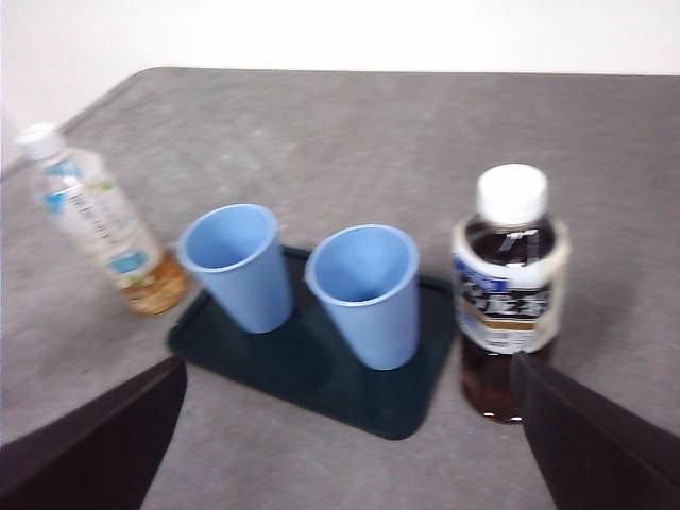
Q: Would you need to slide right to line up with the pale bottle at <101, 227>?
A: no
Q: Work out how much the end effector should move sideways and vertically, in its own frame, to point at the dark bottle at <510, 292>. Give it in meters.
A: right 0.087 m / down 0.041 m
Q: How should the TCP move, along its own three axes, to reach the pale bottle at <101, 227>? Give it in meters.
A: left 0.217 m / down 0.060 m / forward 0.299 m
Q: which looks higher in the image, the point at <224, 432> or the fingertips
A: the fingertips
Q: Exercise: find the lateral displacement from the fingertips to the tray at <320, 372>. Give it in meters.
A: left 0.025 m
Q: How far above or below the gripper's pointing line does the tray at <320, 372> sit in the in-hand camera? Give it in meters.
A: down 0.179 m
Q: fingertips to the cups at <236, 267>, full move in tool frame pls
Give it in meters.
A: left 0.090 m / down 0.076 m / forward 0.248 m
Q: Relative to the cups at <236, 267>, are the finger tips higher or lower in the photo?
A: lower
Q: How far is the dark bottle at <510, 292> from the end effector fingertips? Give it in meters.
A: approx. 0.161 m
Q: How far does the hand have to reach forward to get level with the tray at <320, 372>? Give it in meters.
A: approx. 0.252 m
